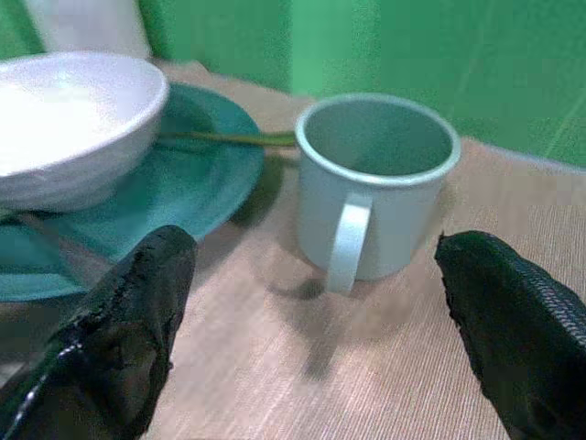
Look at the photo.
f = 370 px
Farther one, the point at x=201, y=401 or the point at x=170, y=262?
The point at x=201, y=401.
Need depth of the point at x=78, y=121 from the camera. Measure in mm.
262 millimeters.
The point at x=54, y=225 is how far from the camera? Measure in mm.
208 millimeters.
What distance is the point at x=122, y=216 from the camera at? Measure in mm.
230 millimeters.
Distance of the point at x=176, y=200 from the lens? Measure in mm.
244 millimeters.
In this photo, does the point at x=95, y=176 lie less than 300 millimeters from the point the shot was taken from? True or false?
True.
